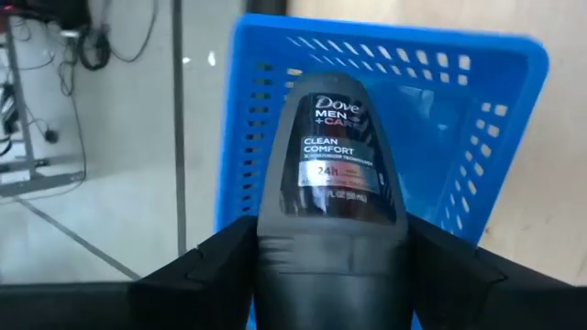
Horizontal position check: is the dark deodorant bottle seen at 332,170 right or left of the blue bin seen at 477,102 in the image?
Left.
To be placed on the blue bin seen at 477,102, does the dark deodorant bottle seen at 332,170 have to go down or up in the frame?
Up.
